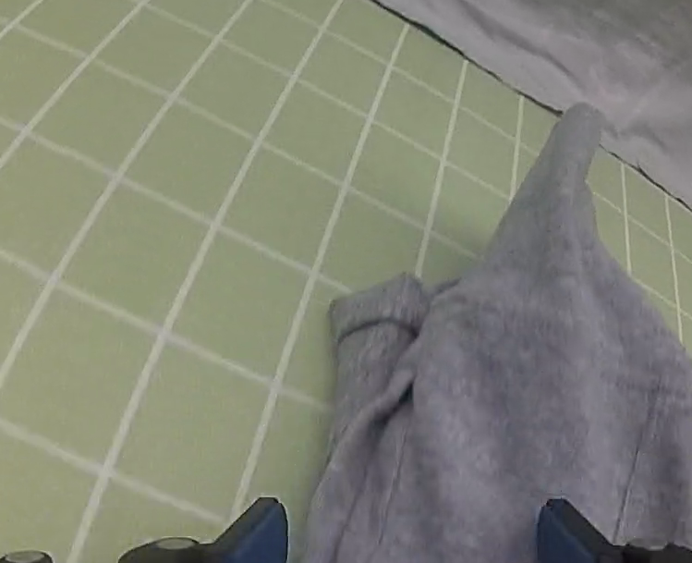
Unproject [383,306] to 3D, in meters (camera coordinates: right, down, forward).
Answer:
(0.011, 0.008, 0.209)

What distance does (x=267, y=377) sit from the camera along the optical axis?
0.698 ft

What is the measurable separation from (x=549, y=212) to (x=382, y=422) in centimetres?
8.0

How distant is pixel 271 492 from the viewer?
7.60 inches

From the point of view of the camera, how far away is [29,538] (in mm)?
156

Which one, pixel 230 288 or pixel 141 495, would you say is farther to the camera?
pixel 230 288

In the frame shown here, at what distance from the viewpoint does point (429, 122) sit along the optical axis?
1.053 ft

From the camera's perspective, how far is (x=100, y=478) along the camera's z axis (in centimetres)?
17.4

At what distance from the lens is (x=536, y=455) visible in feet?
0.516

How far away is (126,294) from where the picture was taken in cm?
20.6

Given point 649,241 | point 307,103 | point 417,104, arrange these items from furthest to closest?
point 649,241, point 417,104, point 307,103

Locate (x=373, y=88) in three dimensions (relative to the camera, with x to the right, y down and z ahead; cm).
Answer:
(1.2, -9.1, 31.6)

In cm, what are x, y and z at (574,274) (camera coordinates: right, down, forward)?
(6.2, -0.3, 18.2)

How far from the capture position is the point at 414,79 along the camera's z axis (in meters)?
0.335

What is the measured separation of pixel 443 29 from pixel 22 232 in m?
0.260

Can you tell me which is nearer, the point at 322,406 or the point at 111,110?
the point at 322,406

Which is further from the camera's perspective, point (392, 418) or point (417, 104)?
point (417, 104)

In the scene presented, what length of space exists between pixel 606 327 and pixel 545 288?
0.021 metres

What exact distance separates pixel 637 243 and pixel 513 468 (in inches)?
9.45

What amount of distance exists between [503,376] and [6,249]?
0.494 feet

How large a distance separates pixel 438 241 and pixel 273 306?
0.084 m

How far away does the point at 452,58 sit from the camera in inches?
14.28

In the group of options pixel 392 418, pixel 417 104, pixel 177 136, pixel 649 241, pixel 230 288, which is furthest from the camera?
pixel 649 241
